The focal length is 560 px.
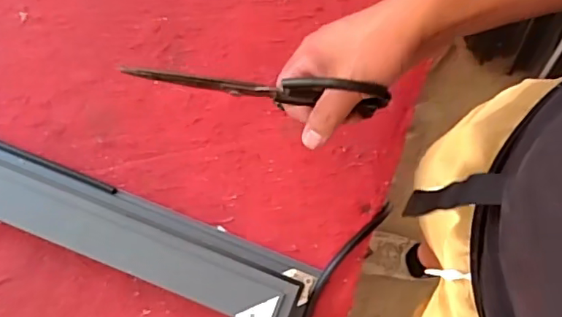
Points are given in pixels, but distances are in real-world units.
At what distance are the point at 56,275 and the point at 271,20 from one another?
36.4cm

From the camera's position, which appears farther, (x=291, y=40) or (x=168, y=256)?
(x=291, y=40)

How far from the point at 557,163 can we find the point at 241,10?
426 mm

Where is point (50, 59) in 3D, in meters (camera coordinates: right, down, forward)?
(-0.266, -0.114, 0.643)

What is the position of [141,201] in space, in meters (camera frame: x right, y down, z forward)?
(-0.150, 0.047, 0.599)

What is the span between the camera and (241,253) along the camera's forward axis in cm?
57.9

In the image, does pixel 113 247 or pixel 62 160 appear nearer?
pixel 113 247

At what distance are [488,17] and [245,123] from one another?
281 mm

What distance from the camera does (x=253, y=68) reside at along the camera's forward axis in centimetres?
63.7

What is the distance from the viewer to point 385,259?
51.23 inches

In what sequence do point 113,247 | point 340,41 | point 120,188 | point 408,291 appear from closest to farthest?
point 340,41
point 113,247
point 120,188
point 408,291

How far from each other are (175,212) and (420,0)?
1.082ft

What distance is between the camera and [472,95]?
1452mm

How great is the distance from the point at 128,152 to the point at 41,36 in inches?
7.06

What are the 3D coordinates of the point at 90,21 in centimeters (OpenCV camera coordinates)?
(-22.3, -16.0, 65.1)

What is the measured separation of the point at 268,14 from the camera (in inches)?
25.31

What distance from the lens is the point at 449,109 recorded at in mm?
1461

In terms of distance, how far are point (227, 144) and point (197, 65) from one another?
10.1 cm

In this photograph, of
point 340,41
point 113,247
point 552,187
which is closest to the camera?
point 552,187

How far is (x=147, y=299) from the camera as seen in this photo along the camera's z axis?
1.907ft

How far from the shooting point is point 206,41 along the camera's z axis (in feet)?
2.099

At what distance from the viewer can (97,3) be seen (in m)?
0.658

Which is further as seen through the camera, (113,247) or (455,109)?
(455,109)
